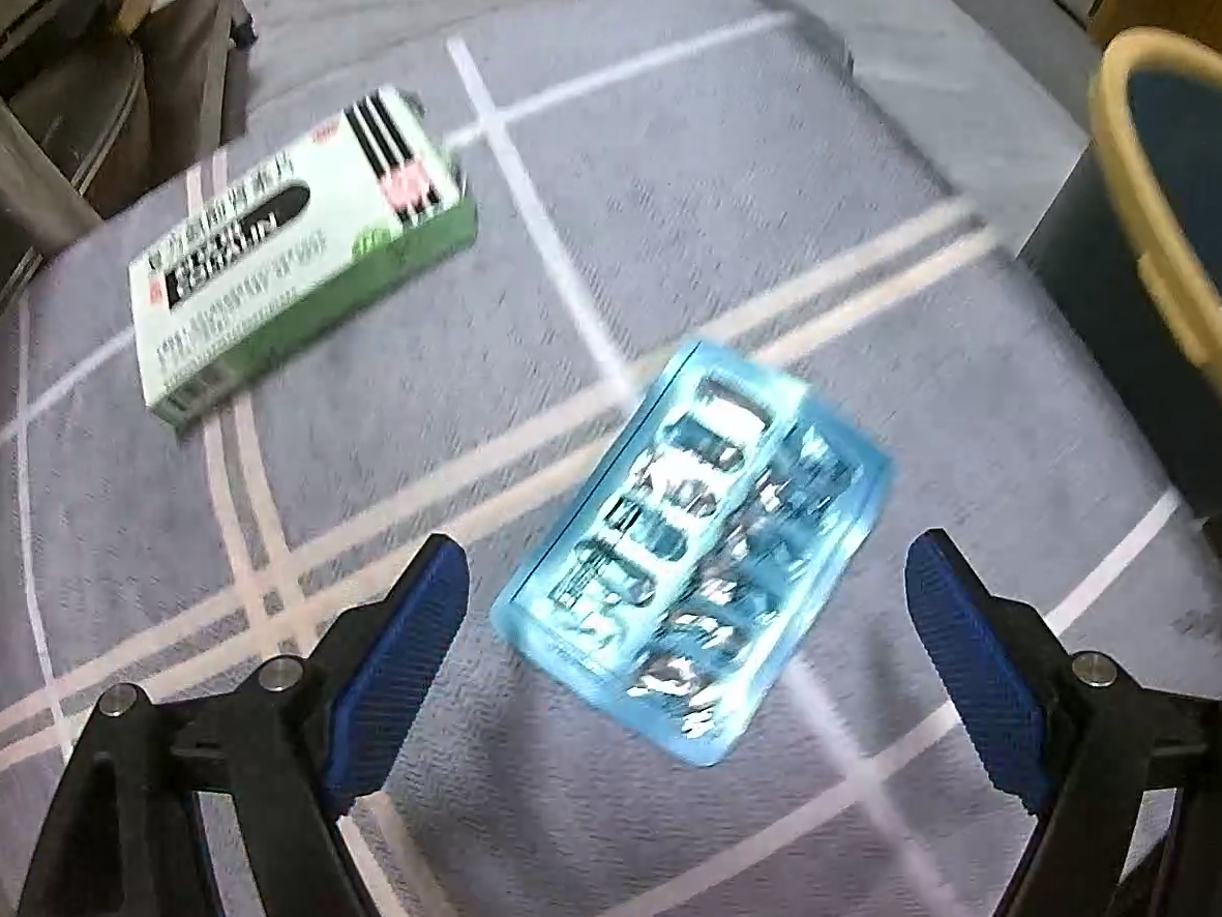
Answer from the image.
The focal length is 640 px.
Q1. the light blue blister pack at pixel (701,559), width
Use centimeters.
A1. 6.8

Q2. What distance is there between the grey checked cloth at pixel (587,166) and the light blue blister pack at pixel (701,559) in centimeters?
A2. 13.7

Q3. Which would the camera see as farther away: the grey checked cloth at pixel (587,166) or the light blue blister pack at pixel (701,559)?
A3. grey checked cloth

